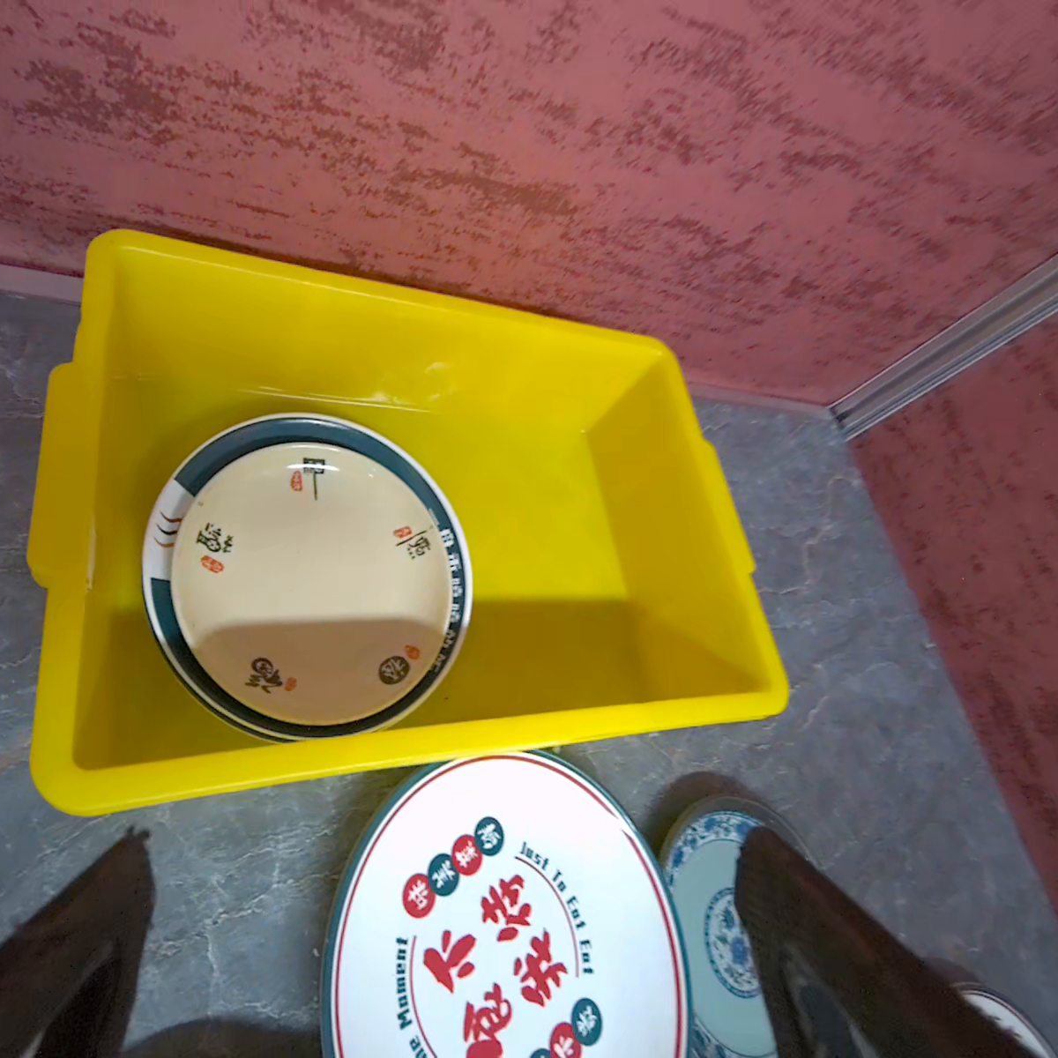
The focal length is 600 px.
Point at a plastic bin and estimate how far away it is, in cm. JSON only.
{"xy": [542, 413], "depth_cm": 46.0}
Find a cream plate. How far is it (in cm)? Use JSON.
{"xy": [501, 931], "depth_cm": 31.6}
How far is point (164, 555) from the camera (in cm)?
30.6
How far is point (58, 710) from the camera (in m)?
0.20
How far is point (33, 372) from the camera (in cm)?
34.7
